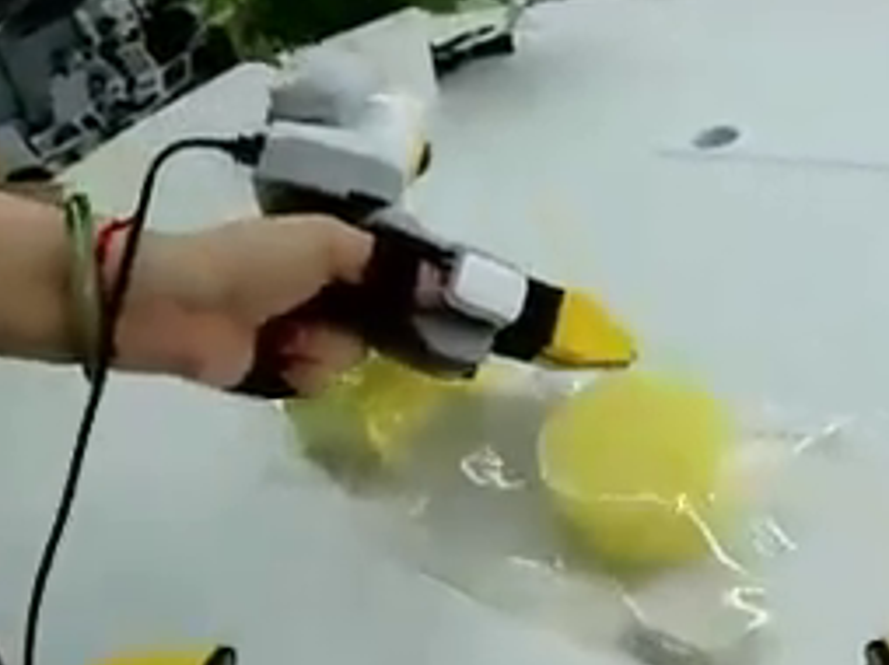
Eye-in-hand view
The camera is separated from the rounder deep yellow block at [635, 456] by 26.8 cm.
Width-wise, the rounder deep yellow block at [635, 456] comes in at 6.9 cm.
